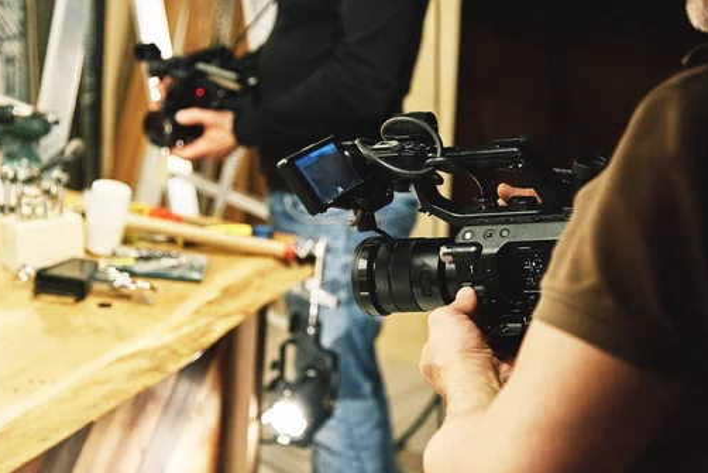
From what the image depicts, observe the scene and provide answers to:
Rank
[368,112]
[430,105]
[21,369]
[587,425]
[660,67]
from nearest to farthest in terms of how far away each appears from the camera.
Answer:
[587,425]
[21,369]
[368,112]
[660,67]
[430,105]

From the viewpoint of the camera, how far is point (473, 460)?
2.01ft

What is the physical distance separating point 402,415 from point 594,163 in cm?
229

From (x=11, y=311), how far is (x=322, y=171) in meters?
0.63

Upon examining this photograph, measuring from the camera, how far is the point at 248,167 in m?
3.39

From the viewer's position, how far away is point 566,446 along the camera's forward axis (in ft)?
1.85

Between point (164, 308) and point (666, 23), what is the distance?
167cm

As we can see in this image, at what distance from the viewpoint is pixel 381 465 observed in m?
1.88

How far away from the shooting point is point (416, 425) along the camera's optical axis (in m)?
2.74

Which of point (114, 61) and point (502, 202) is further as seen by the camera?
point (114, 61)

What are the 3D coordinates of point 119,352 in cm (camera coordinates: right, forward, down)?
(-31, 113, 15)

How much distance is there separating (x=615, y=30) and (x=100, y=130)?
6.22 feet

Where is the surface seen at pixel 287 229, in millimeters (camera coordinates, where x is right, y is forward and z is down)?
(-146, 1850, -15)

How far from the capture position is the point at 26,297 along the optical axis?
1.29 m

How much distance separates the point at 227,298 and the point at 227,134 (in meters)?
0.57

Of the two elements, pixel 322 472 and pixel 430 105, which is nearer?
pixel 322 472

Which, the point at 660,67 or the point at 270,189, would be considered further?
the point at 660,67

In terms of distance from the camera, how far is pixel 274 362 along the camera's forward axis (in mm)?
1691

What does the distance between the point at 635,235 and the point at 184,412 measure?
3.77ft

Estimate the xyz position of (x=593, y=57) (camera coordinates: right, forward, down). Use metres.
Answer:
(0.72, 2.56, -0.54)

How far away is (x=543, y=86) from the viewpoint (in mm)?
2654

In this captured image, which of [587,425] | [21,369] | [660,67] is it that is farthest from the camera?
[660,67]

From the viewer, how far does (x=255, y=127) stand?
1776 mm
